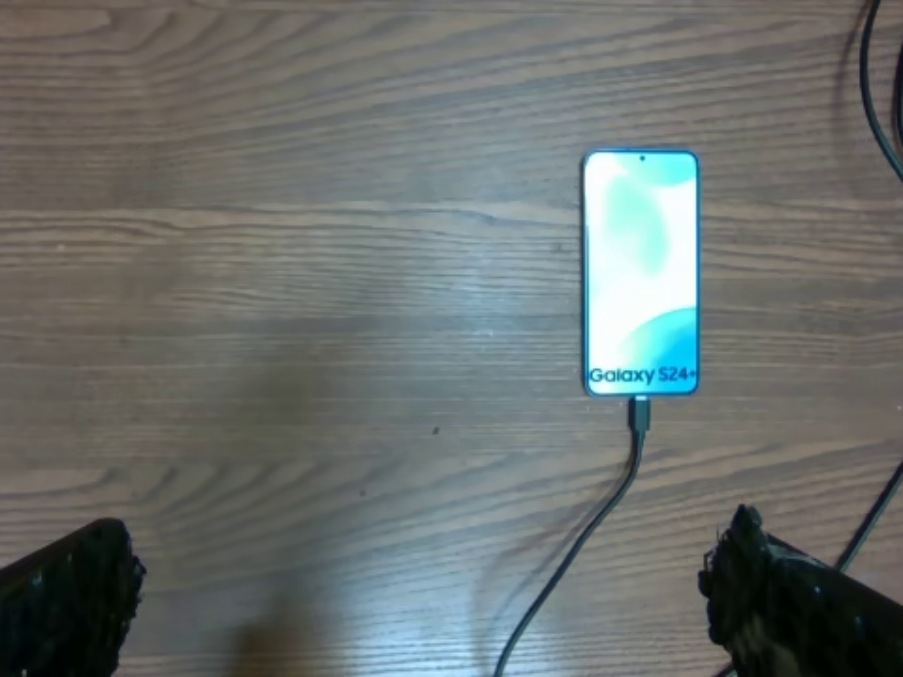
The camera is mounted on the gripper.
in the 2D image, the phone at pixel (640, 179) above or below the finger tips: above
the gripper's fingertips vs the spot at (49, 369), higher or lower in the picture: lower
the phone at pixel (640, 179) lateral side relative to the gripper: right
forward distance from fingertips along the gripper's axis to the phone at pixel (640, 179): 326 mm
